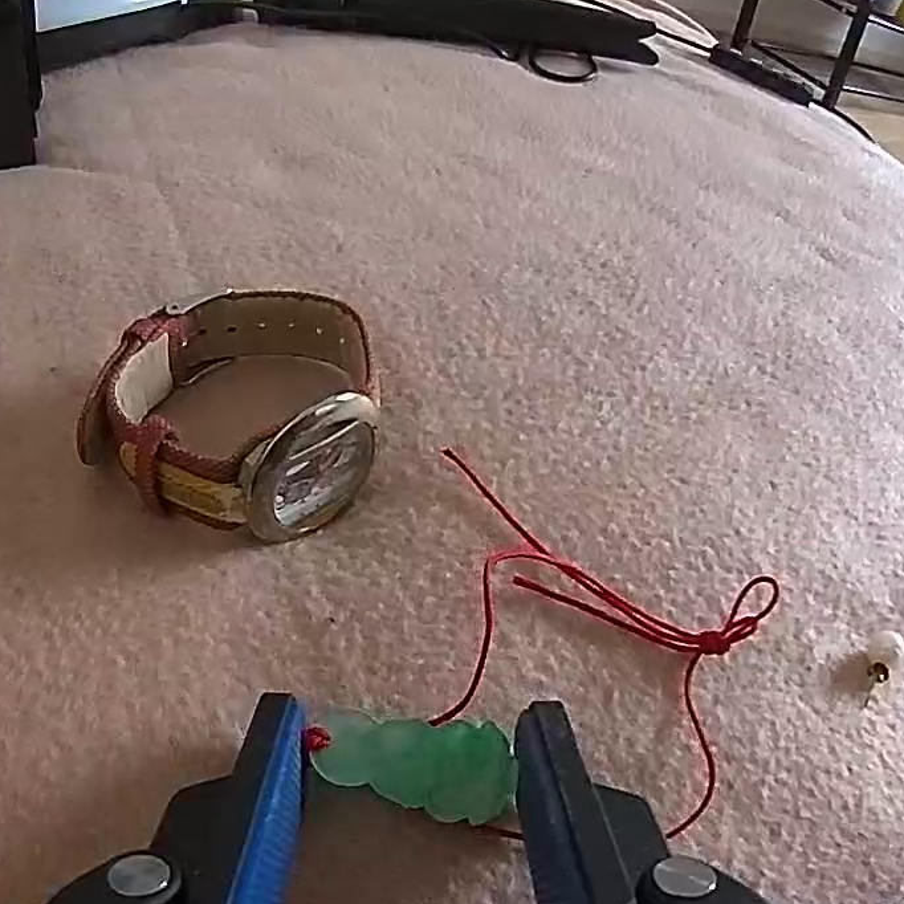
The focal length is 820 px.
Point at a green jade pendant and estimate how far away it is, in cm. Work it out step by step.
Pixel: (423, 769)
Edge pixels: (409, 809), (418, 718)
Apparent span = √((418 − 409)² + (809 − 718)²) = 91 px
Actual span ≈ 1.4 cm
Distance from the camera = focal length × actual span / apparent span = 820 × 1.4 / 91 = 12.6 cm
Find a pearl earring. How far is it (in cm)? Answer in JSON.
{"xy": [876, 670], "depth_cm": 15.0}
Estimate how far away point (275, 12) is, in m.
0.35
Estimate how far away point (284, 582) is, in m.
0.15
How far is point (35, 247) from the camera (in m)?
0.21
